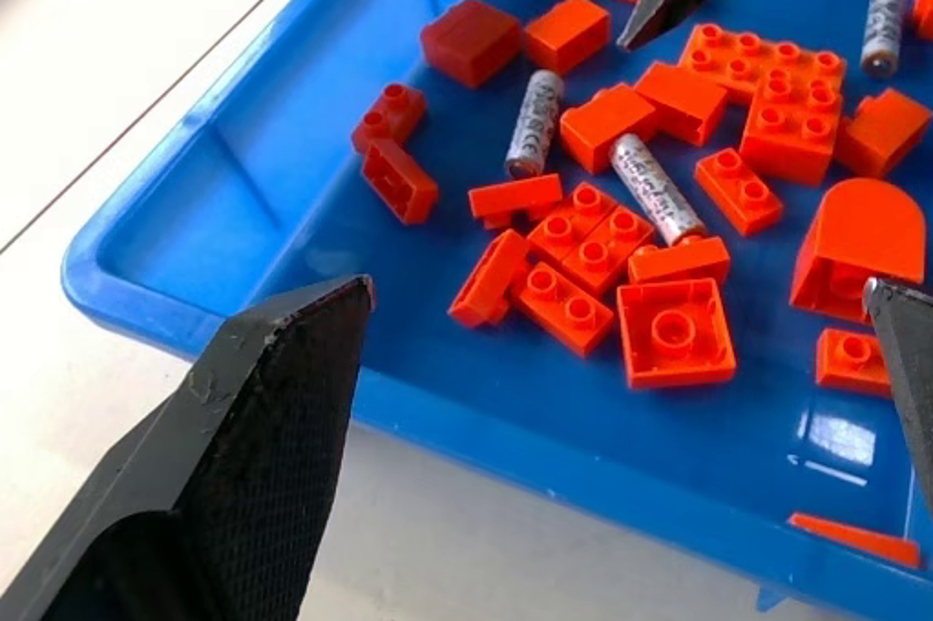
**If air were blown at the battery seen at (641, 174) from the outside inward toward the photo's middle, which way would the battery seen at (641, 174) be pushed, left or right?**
left

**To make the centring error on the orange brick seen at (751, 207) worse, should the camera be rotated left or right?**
left

